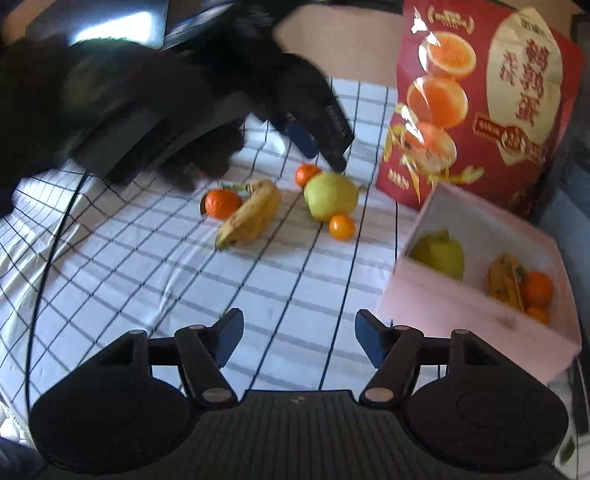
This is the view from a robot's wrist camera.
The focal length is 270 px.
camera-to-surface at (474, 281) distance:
268mm
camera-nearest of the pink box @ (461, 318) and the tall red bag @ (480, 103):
The pink box
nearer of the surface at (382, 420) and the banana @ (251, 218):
The surface at (382, 420)
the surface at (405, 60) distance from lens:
285mm
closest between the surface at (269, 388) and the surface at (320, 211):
The surface at (269, 388)
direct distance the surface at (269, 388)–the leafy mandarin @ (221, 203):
215mm
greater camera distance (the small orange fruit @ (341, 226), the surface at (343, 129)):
The small orange fruit @ (341, 226)
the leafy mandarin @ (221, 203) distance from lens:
312mm
